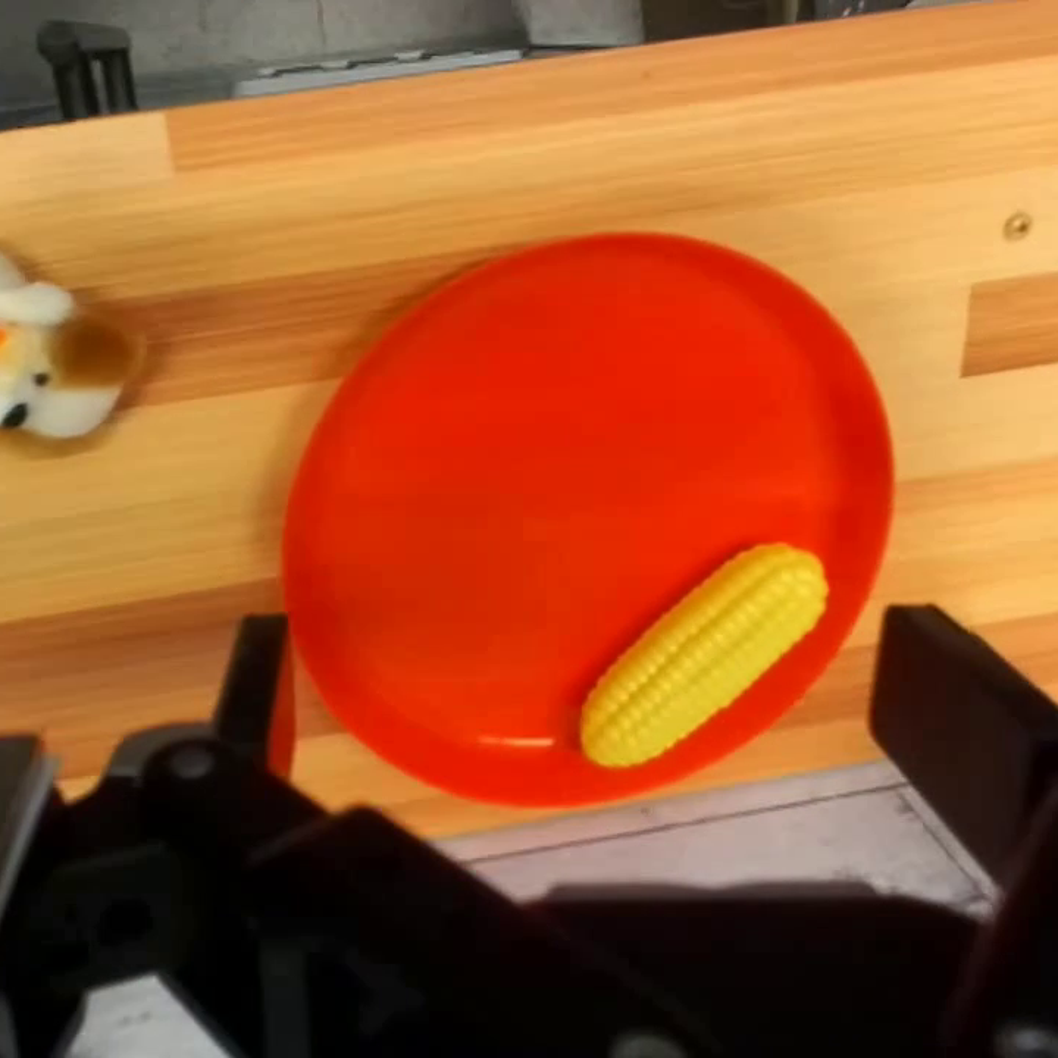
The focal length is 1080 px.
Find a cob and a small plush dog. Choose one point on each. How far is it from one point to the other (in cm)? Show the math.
Cob: pixel (701, 656), depth ≈ 34.0 cm
Small plush dog: pixel (2, 347), depth ≈ 26.5 cm
Offset across the image ≈ 21.1 cm
Depth offset = 34.0 − 26.5 = 7.5 cm
Straight-line distance = √(offset across the image² + depth offset²) = √(21.1² + 7.5²) = 22.4 cm
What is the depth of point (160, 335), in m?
0.302
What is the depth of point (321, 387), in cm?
31.4
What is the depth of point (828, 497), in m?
0.343
